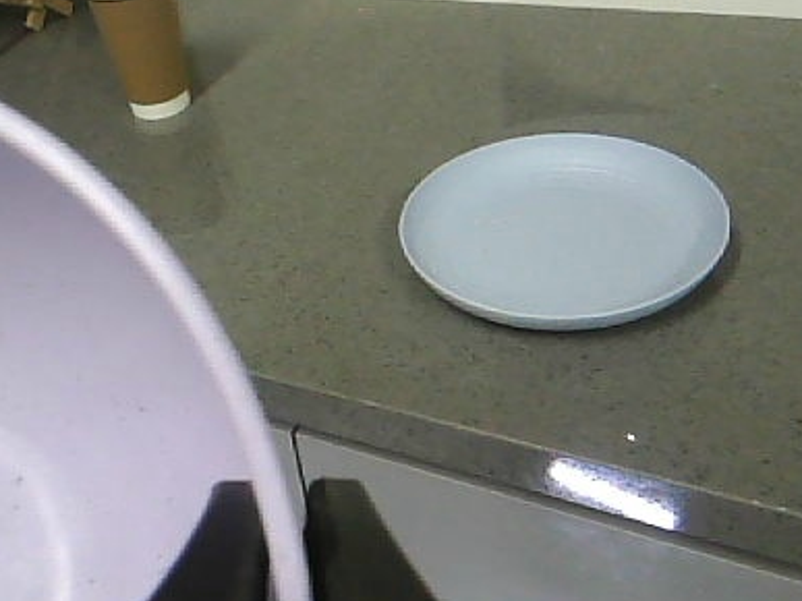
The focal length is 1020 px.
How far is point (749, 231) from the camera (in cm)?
74.1
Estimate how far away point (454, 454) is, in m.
0.658
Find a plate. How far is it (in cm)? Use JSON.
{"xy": [556, 233], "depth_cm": 76.5}
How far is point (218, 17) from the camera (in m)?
1.204
